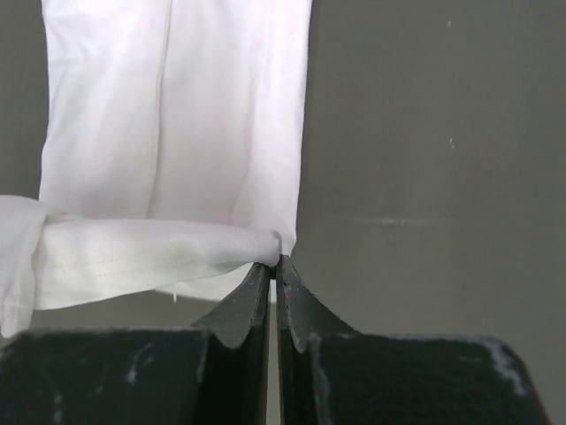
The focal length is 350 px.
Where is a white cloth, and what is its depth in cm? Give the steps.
Pixel: (172, 161)
Endpoints: (42, 167), (299, 167)
Size in pixels = 299 - 42 = 257 px
Actual size ≈ 19.4 cm
Depth = focal length × actual size / size in pixels = 350 × 19.4 / 257 = 26.4 cm
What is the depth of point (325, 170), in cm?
26.1
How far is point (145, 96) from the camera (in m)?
0.257
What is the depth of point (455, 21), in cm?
24.7
